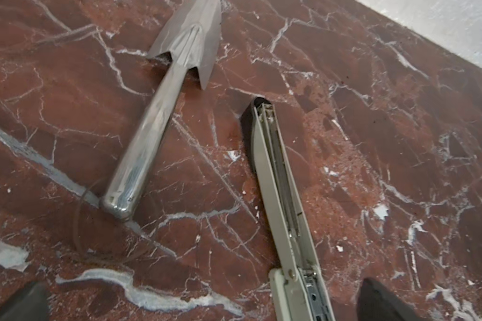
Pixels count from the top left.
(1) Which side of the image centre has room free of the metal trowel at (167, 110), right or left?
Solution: Right.
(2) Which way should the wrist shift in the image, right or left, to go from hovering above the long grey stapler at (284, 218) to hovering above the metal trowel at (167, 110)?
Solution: Left.
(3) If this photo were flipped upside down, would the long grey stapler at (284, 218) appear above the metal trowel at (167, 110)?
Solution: Yes.
